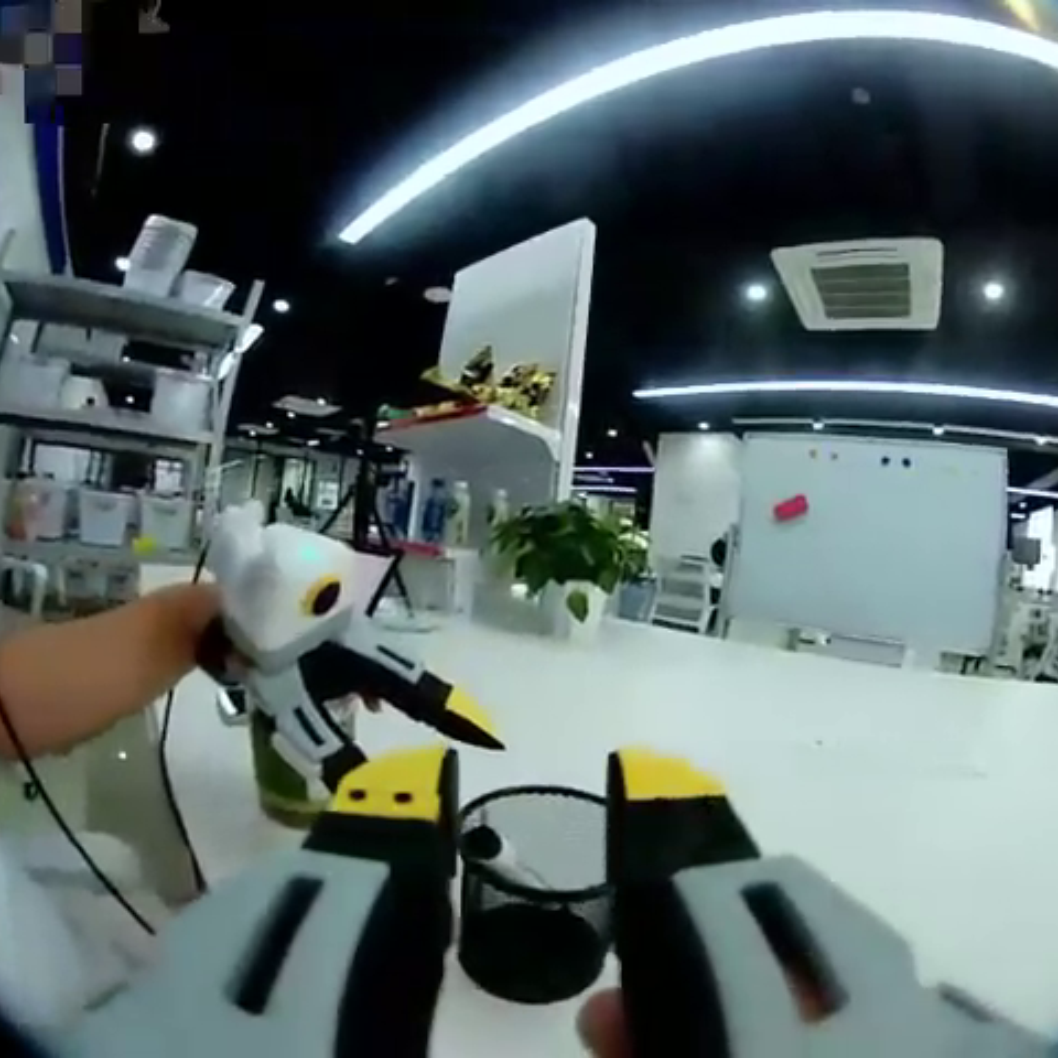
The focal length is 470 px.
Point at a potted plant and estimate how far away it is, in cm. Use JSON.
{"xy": [565, 552], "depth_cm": 99.6}
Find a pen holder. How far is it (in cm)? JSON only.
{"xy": [536, 893], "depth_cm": 13.5}
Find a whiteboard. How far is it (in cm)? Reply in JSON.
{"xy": [893, 556], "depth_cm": 104.3}
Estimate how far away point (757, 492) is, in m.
1.337
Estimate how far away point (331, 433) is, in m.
5.090
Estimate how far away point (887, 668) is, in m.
0.836
